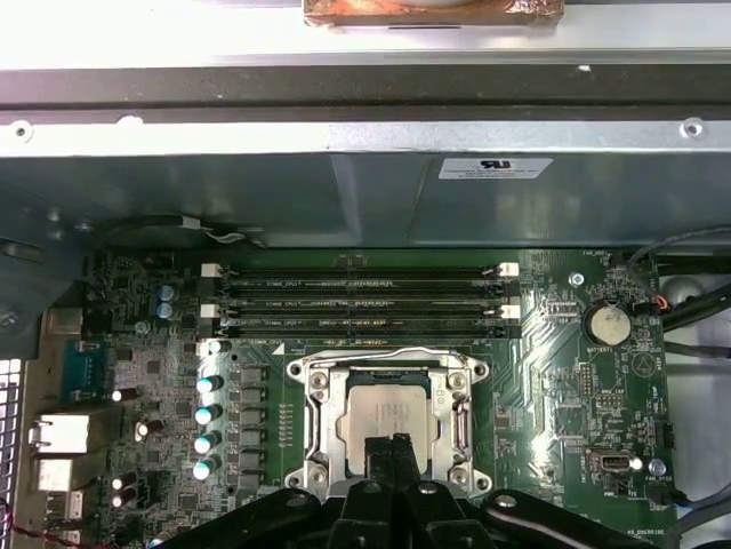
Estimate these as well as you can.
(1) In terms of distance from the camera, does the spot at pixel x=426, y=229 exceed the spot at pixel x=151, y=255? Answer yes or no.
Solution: No.
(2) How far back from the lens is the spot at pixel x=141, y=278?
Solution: 24.1 centimetres.
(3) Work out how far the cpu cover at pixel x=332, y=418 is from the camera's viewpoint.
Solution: 22.4 centimetres.
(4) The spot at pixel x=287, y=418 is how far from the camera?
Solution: 23.0 centimetres.
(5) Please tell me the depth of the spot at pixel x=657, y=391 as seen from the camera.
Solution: 22.9 centimetres.
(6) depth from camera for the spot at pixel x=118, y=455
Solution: 22.9 centimetres.
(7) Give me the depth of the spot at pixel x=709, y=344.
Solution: 24.8 centimetres.
